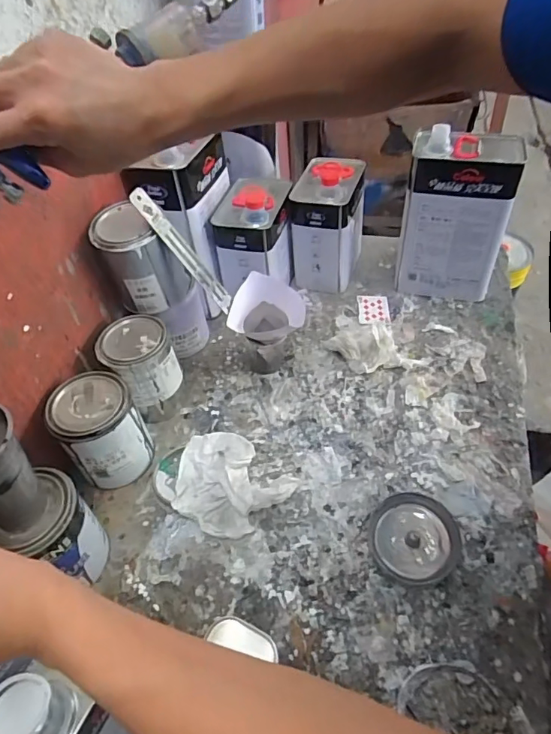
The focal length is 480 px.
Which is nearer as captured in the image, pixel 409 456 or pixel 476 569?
pixel 476 569

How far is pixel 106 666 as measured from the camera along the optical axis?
0.245 m

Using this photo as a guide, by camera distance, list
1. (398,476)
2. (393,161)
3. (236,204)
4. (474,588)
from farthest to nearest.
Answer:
(393,161), (236,204), (398,476), (474,588)

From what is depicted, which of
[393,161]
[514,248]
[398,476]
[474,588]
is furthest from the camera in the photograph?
[514,248]

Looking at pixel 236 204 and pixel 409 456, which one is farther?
pixel 236 204

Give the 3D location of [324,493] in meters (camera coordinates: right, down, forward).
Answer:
(0.066, 0.169, 0.646)

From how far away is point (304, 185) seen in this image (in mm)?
891

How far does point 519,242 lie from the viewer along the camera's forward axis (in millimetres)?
1778

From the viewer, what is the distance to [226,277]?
0.864 meters

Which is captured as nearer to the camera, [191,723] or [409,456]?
[191,723]

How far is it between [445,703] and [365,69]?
0.576m

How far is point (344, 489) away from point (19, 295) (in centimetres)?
47.3

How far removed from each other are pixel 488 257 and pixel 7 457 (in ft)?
2.576

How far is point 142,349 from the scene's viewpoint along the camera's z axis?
680 millimetres

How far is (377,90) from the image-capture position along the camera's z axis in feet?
1.167

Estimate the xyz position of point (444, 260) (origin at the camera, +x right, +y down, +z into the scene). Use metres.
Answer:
(0.300, -0.190, 0.861)

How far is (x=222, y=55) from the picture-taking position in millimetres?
344

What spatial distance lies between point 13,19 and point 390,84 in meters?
0.436

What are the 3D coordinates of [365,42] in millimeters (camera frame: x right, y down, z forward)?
(62, -223, 332)

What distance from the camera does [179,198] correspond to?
2.456ft

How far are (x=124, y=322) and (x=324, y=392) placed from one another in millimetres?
326

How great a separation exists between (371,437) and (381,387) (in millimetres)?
100

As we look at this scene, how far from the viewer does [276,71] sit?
0.341 metres
